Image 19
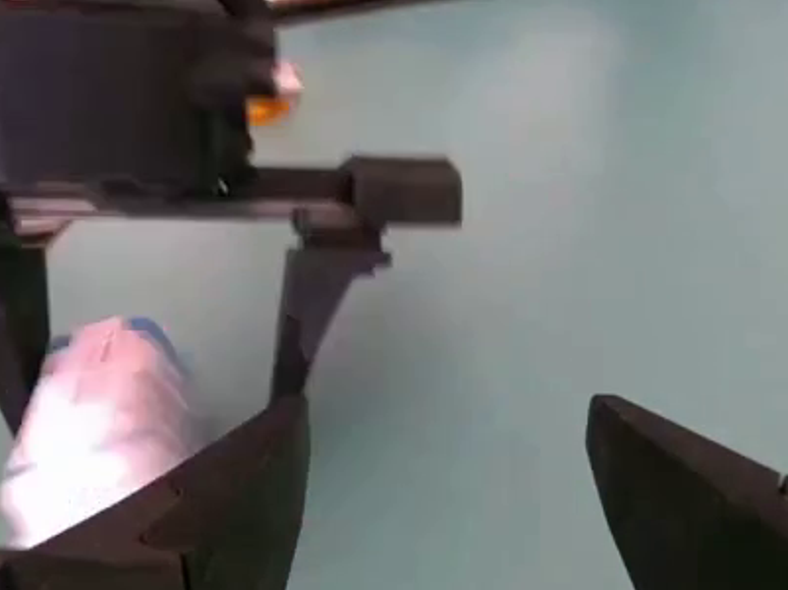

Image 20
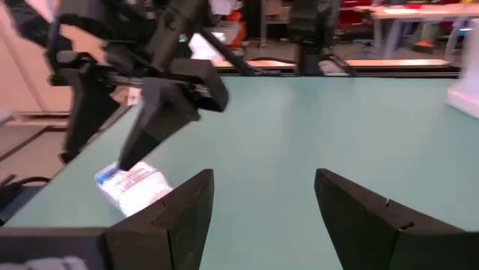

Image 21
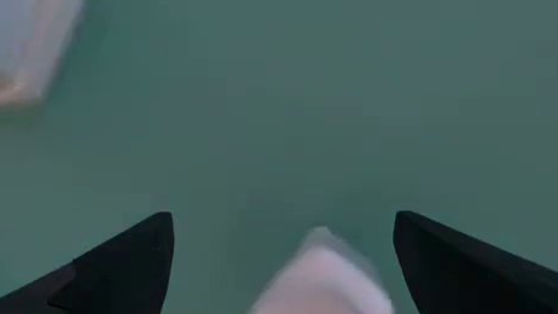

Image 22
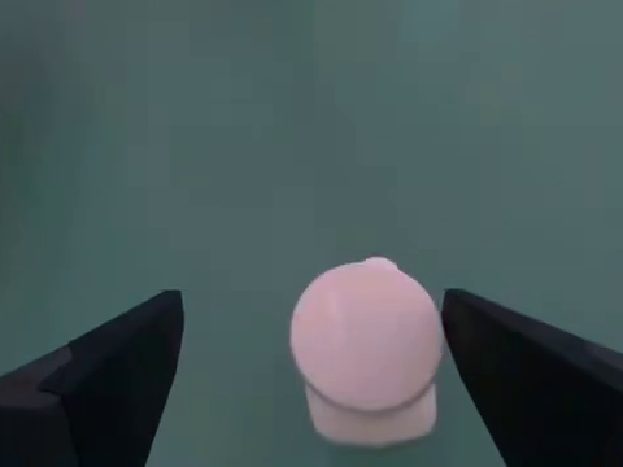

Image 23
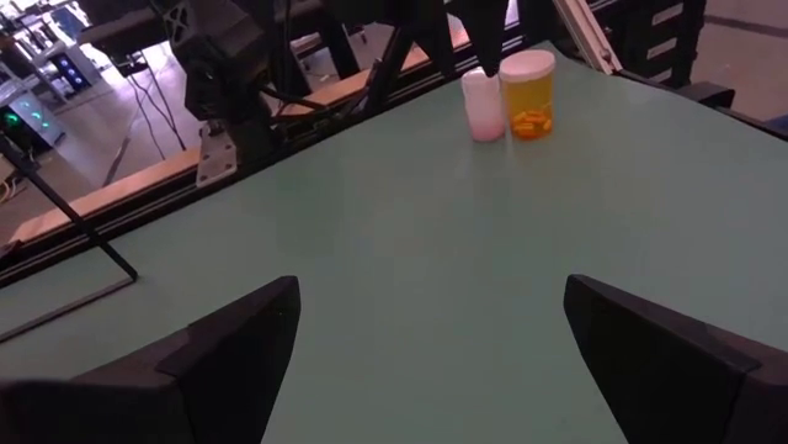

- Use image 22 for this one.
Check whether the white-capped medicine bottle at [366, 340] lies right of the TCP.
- Yes.
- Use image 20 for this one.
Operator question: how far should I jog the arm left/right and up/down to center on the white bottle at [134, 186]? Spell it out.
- Four inches left and three inches down.
